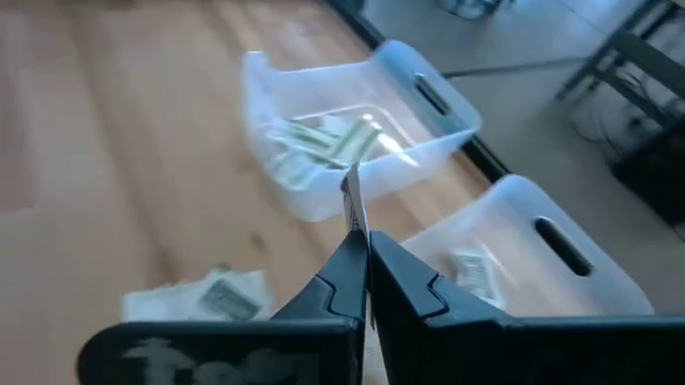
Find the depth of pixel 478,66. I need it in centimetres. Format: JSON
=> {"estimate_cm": 257.7}
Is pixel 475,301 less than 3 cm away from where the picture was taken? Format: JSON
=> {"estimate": false}
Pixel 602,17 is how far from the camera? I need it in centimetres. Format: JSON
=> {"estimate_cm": 329.8}
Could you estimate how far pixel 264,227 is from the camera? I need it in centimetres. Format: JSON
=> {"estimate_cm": 28.5}
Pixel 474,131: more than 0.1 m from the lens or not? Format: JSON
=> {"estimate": true}
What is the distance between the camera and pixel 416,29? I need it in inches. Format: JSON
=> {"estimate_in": 105.1}
